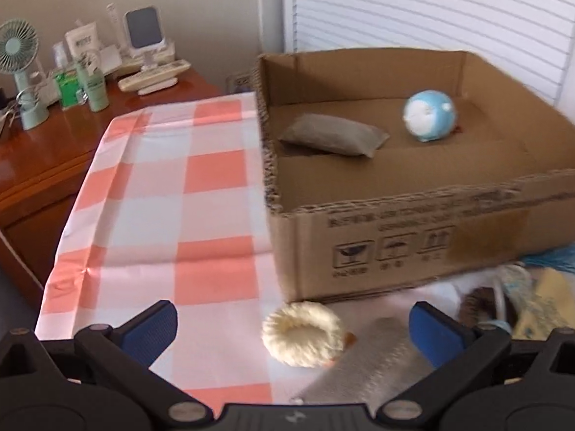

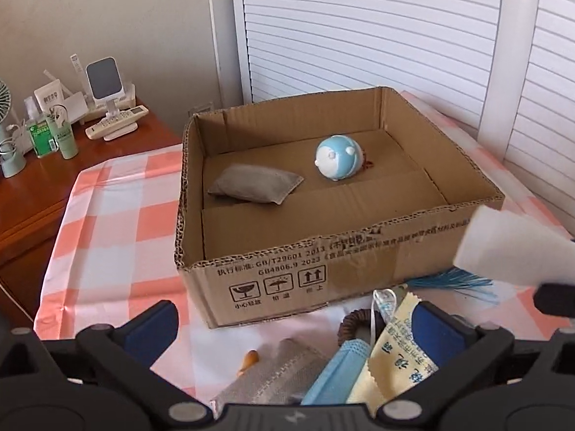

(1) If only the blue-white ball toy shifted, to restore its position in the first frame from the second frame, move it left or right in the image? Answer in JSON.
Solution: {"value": "right"}
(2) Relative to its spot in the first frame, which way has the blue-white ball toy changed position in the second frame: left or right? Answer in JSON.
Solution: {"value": "left"}
